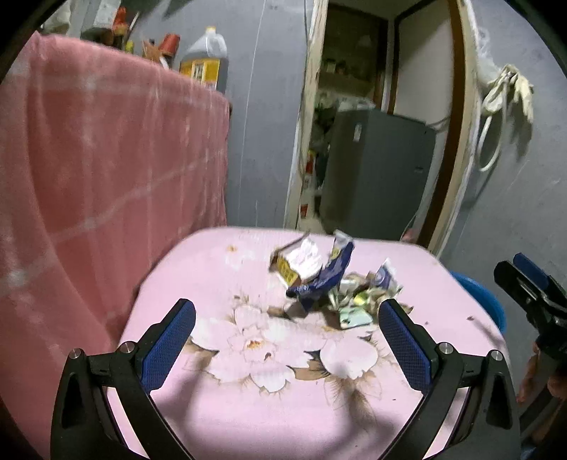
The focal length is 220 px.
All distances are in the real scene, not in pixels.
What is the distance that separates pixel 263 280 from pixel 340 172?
1.174 meters

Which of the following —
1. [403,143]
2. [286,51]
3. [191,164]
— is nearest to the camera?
[191,164]

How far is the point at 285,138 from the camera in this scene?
61.9cm

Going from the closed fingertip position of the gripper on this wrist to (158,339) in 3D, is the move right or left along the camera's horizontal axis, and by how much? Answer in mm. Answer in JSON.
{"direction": "left", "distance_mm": 49}

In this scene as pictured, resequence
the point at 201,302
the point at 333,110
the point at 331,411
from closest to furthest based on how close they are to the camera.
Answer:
the point at 331,411
the point at 201,302
the point at 333,110

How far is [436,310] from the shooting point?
0.218m

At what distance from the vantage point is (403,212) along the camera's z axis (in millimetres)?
1164

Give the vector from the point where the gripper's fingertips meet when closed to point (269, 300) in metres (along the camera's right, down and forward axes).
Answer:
(-0.015, 0.031, 0.092)

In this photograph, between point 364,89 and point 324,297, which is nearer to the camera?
point 324,297

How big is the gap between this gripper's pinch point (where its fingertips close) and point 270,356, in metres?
0.069

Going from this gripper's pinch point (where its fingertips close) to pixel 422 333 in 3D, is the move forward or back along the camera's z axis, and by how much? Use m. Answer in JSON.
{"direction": "back", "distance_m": 0.060}

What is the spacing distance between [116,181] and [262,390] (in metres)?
0.208

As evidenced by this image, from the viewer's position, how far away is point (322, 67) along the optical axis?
1464mm

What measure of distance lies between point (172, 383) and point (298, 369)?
0.325ft

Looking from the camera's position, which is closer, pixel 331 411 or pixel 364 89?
pixel 331 411

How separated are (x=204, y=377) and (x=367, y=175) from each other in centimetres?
112.0

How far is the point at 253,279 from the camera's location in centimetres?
24.6

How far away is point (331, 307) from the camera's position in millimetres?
196

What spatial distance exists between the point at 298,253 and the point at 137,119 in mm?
232

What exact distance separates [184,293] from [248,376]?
11.1 centimetres

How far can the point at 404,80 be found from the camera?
1209mm

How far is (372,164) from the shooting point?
3.315 feet

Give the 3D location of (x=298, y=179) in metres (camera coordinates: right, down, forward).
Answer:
(0.045, -0.191, 0.694)

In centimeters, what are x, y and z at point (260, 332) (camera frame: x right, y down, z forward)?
(-2.1, 8.3, 17.8)

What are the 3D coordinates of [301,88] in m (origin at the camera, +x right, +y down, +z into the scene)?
(0.052, -0.452, 0.542)

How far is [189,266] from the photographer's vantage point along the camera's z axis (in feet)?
0.811

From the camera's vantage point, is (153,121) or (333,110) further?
(333,110)
